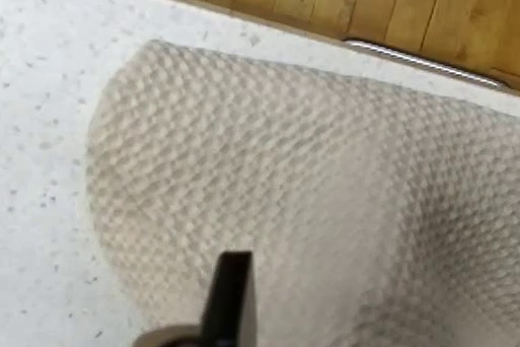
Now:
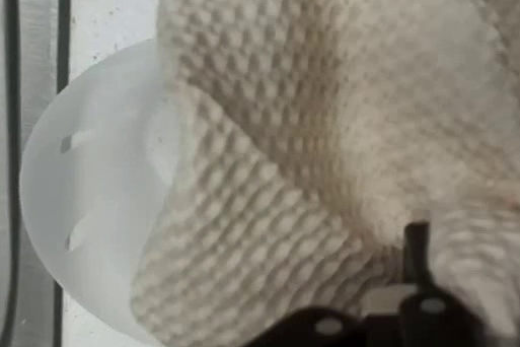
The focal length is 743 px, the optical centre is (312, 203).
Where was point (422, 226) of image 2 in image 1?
moved
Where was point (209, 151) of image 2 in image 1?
moved
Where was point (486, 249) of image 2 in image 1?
moved
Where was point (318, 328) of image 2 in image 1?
on the gripper
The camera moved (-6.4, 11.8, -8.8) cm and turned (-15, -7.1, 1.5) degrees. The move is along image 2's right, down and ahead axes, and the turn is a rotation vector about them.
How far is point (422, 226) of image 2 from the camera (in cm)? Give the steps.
Match in image 1: it moved, so can't triangulate
Depth ≈ 15.9 cm
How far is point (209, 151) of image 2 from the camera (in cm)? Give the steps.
Match in image 1: it moved, so can't triangulate
Depth ≈ 16.1 cm
